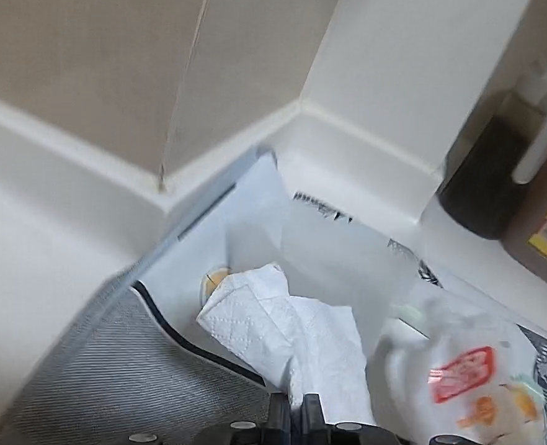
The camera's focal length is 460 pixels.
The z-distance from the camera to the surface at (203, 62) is 23 centimeters.
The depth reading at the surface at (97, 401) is 18 centimeters.
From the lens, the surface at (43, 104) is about 26 centimeters away.
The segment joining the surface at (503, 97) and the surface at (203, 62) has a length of 39 centimeters.
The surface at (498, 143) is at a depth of 43 centimeters.
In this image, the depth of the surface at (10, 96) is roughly 27 centimeters.
